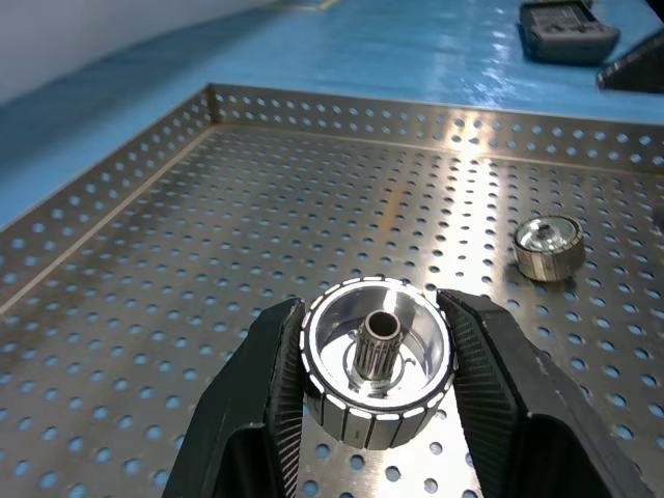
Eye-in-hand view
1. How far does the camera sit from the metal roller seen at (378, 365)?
Close to 8 centimeters.
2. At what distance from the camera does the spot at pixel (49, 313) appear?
Maybe 25 centimeters.
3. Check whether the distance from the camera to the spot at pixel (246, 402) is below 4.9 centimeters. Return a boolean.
False
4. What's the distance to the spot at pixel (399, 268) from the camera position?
Depth: 27 centimeters.
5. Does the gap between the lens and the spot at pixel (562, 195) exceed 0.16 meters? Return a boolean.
True
